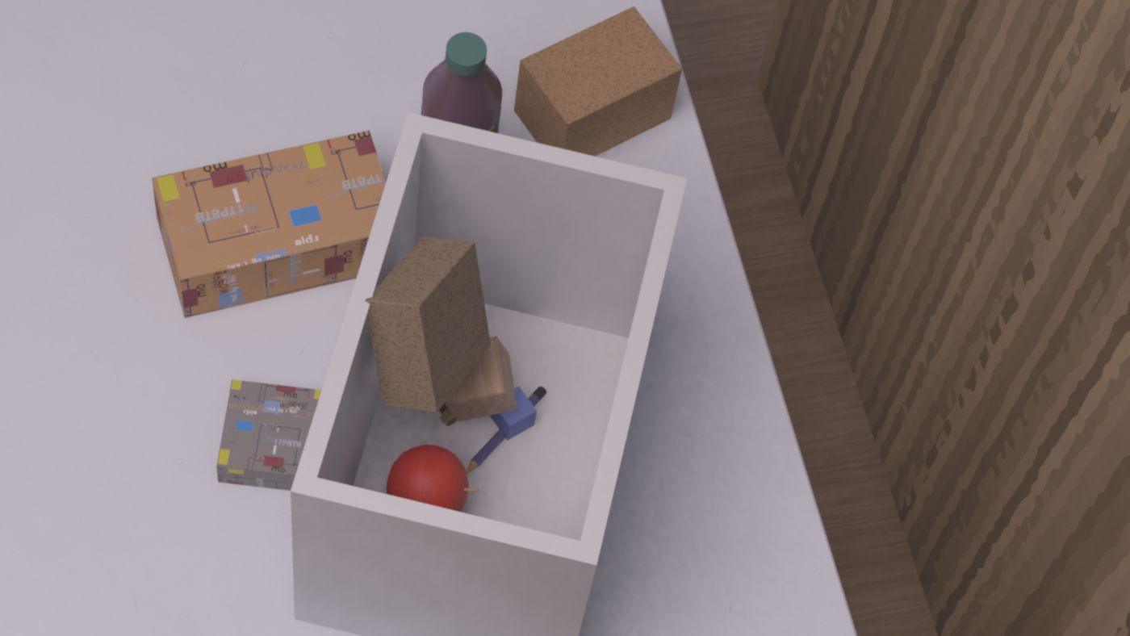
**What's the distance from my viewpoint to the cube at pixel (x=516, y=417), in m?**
Approximately 1.76 m.

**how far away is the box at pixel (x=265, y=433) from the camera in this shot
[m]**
Approximately 1.73 m.

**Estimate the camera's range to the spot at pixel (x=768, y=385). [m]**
Approximately 1.82 m.

